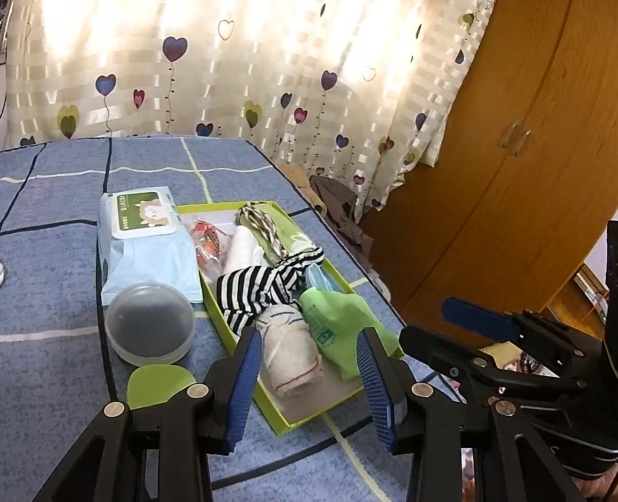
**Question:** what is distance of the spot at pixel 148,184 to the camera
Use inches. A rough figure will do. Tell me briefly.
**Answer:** Looks like 16 in.

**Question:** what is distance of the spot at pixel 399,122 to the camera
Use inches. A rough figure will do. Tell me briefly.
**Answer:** Looks like 35 in.

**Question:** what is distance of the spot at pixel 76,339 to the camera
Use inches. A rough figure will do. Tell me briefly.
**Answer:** Looks like 7 in.

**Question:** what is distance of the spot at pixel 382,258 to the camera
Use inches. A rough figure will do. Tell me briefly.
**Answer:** Looks like 47 in.

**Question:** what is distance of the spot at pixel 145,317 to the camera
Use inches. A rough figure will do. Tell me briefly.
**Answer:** Looks like 7 in.

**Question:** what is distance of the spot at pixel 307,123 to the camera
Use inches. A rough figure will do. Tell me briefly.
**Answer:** Looks like 33 in.

